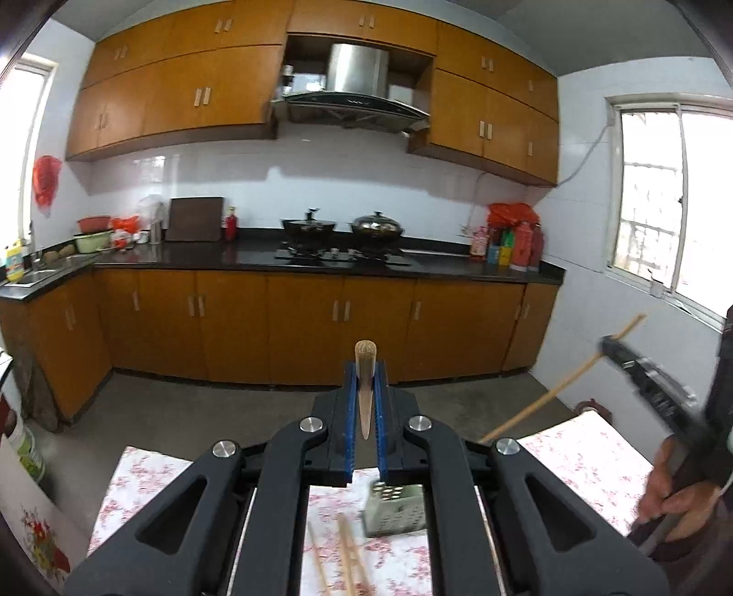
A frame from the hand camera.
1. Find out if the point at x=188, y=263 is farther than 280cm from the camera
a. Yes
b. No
b
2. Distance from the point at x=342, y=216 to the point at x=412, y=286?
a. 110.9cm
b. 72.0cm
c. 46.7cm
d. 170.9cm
b
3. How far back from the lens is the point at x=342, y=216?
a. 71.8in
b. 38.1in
a
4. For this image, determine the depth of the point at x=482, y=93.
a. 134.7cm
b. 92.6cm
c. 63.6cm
a
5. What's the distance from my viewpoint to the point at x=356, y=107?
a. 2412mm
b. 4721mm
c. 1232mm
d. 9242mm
c
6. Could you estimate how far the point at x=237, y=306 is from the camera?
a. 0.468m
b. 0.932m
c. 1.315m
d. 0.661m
c
